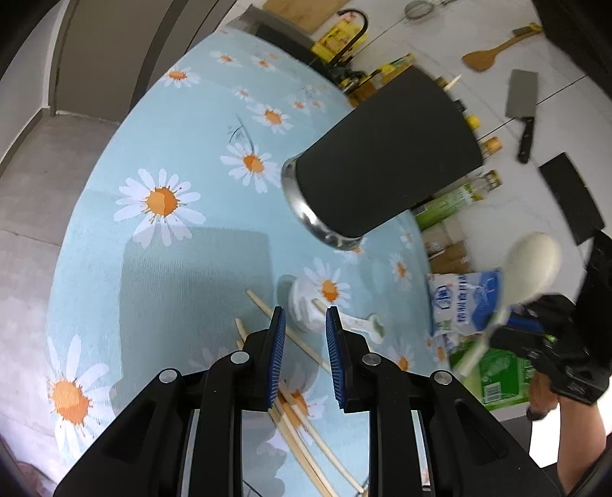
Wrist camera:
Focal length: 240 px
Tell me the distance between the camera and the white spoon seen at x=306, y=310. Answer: It's about 0.169 m away.
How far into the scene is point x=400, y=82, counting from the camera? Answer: 0.132 m from the camera.
